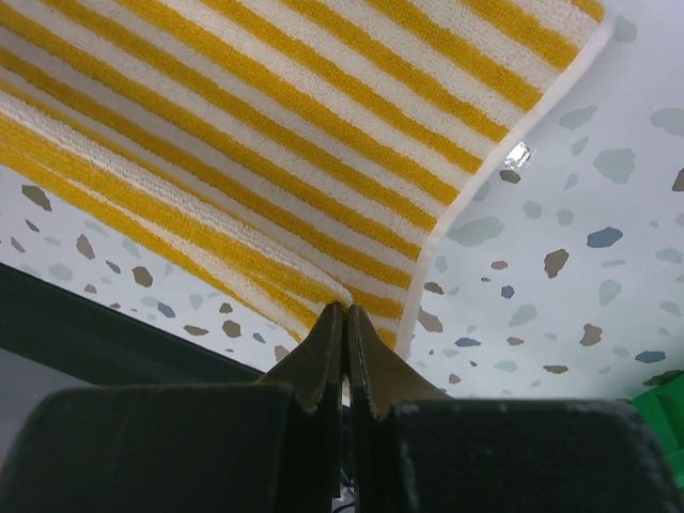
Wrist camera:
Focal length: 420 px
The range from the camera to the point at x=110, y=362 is 353 mm.
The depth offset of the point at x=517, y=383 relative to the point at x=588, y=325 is 43 mm.
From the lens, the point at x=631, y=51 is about 158 mm away.
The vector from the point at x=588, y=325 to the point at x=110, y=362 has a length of 363 mm.
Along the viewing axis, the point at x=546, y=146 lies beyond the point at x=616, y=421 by 154 mm.
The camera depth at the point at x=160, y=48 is 169 mm.
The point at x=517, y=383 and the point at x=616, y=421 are 283 mm apart.
